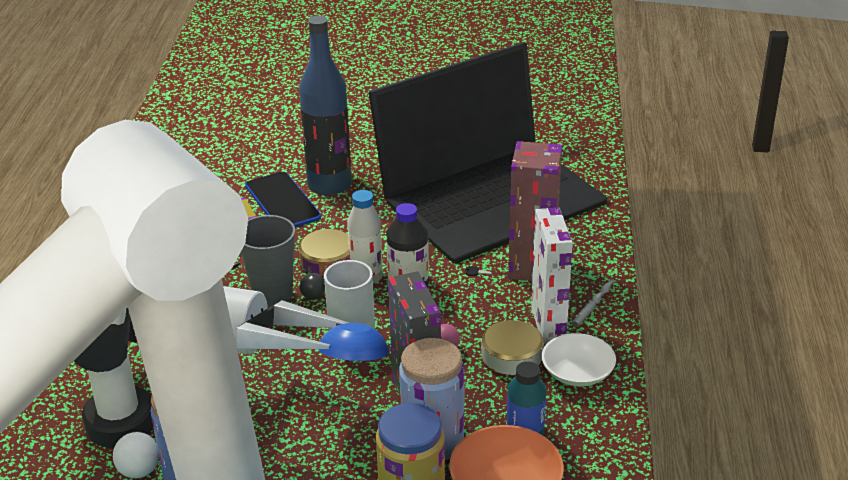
between the ball at pixel (136, 455) and the bottle at pixel (365, 233) which is further from camera
Answer: bottle
between the box at pixel (551, 273) and pixel (464, 243) which is further from camera
Answer: pixel (464, 243)
between pixel (382, 397) and pixel (66, 103) which is further from camera
Answer: pixel (66, 103)
between pixel (210, 140) and pixel (538, 235) which is further from camera
Answer: pixel (210, 140)
between pixel (459, 216) and pixel (395, 342) which is further from camera
Answer: pixel (459, 216)
Distance from the ball at pixel (136, 455) to the box at pixel (551, 273)? Answer in feet. Digits only.
Answer: 1.9
How distant is pixel (459, 216) from the bottle at pixel (365, 233)? Answer in feet. Digits only.
Answer: 0.7
